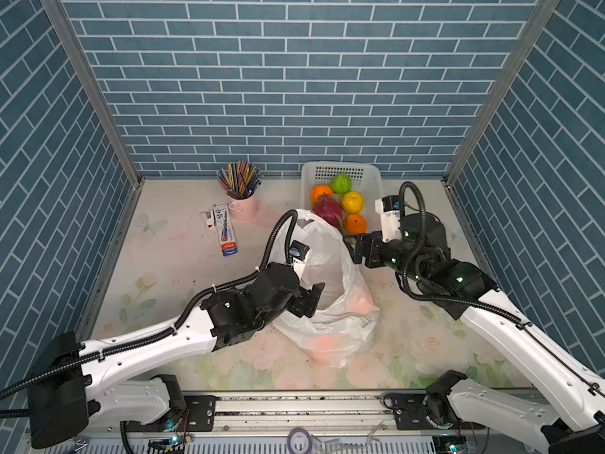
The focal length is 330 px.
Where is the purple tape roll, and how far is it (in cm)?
(295, 430), 73.9 cm
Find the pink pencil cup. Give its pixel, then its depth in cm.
(244, 210), 105.0 cm
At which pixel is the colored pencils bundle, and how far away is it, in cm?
(239, 180), 105.5 cm
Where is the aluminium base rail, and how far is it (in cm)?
(339, 434), 72.9 cm
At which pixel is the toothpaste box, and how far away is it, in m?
(224, 226), 1.079 m
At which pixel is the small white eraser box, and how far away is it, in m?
(208, 220), 1.080 m
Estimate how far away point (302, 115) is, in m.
1.061
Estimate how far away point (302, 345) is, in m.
0.798
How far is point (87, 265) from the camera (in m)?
0.974
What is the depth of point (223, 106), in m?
1.041
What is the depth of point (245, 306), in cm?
57.0
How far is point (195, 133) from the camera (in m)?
1.117
